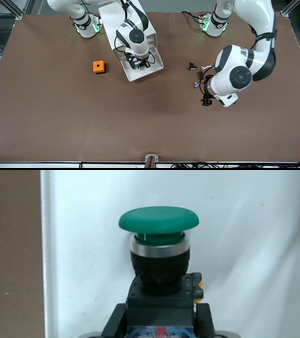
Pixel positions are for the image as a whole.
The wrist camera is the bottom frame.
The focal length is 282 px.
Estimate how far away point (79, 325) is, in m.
0.264
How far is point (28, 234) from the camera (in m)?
0.251
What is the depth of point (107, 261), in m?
0.252
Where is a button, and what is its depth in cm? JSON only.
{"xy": [159, 223], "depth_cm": 14.0}
